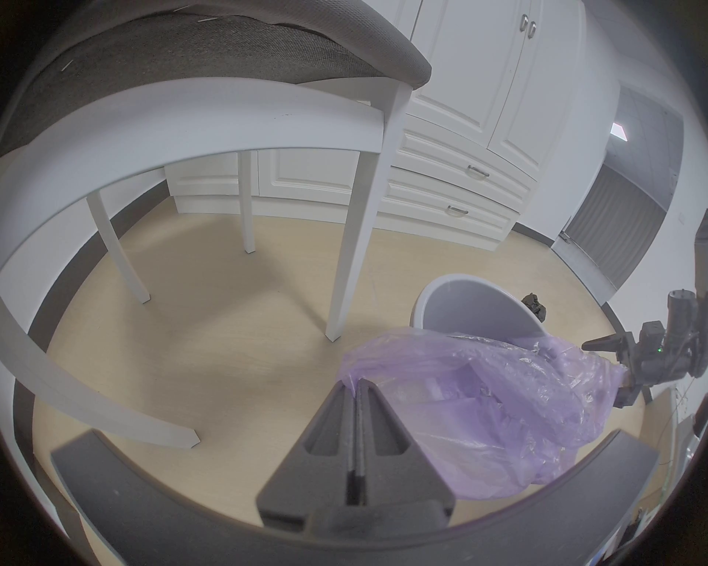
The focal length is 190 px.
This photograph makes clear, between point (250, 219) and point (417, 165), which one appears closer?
point (250, 219)

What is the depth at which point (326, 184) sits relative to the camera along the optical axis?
630mm

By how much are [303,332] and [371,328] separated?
0.156 metres

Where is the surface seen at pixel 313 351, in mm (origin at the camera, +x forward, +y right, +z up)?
(367, -80, -135)

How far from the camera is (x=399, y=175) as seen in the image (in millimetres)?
621

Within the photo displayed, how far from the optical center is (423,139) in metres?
0.522

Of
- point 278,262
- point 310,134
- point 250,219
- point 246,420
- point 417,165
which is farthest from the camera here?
point 417,165

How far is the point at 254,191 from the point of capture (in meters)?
0.608

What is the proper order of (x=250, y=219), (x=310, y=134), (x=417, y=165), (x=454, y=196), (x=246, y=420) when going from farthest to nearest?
(x=454, y=196) > (x=417, y=165) > (x=250, y=219) > (x=246, y=420) > (x=310, y=134)

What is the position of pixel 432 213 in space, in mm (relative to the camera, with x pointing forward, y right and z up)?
(743, 333, 300)

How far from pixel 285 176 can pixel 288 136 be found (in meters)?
0.611

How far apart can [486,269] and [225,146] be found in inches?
38.40

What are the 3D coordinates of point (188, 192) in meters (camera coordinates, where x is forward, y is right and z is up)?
(0.549, -0.637, 0.354)

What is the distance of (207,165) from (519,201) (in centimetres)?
132.4

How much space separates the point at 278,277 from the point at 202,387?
0.313m

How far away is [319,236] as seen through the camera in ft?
2.187

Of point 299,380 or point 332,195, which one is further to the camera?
point 332,195

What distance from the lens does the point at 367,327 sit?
1.437 ft

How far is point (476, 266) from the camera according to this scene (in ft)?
2.494

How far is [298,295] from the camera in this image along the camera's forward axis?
460 mm

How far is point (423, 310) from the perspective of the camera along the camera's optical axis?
0.173 meters

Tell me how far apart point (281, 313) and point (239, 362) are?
13.9 cm

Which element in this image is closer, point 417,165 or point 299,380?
point 299,380
